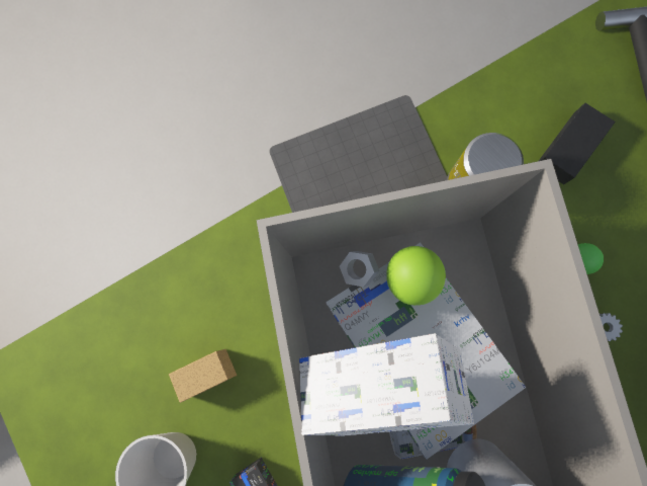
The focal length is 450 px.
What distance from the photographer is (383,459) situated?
0.605m

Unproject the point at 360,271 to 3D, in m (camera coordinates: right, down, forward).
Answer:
(0.054, 0.042, 0.651)

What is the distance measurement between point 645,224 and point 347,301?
18.14 inches

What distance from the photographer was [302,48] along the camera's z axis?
1758 millimetres

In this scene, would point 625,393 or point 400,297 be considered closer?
point 400,297

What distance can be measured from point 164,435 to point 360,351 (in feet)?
1.042

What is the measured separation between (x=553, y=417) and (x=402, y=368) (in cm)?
28.6

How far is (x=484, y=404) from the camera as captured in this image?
50.2 centimetres

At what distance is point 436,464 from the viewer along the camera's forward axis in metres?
0.601

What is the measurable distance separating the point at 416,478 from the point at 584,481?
8.27 inches

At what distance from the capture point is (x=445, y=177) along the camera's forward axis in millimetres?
670

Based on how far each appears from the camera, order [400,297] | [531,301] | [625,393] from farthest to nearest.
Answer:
1. [625,393]
2. [531,301]
3. [400,297]

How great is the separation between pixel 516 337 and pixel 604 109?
0.375 m

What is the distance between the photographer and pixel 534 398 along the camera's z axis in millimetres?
593

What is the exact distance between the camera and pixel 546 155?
63.6 centimetres

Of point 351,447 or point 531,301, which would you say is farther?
point 351,447

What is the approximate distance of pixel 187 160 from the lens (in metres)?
1.699

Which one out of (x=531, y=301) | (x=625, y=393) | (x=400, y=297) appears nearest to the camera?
(x=400, y=297)

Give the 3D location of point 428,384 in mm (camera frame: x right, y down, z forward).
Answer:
(86, 117, 369)

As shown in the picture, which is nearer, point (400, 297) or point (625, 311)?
point (400, 297)

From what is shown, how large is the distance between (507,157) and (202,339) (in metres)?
0.484

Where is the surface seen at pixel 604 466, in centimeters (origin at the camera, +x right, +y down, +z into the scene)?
(28.2, 22.4, 44.8)

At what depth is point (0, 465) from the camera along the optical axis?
60.59 inches
